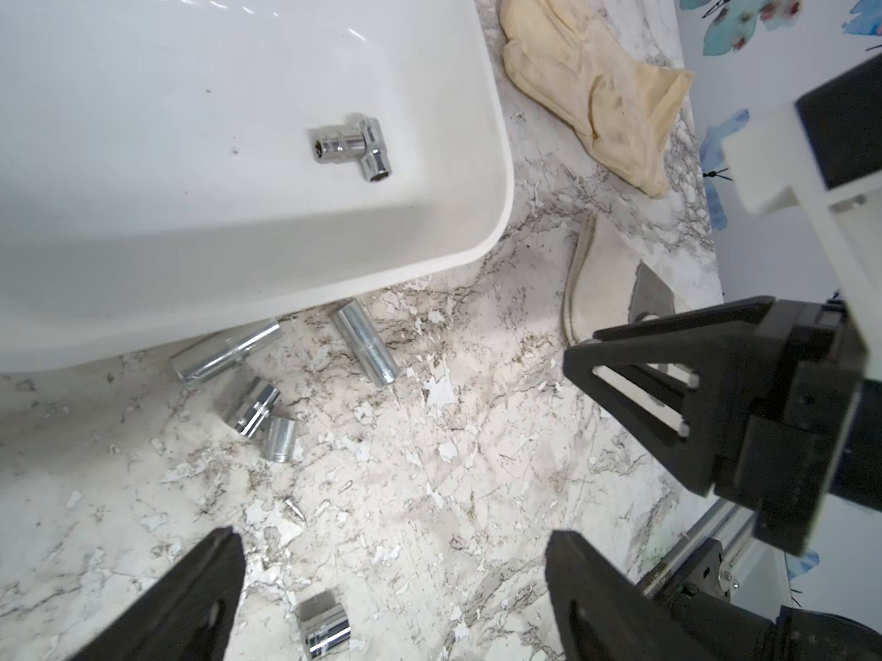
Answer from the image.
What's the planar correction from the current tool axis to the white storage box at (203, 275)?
Left by 0.089 m, then up by 0.033 m.
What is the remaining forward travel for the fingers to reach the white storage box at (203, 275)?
0.107 m.
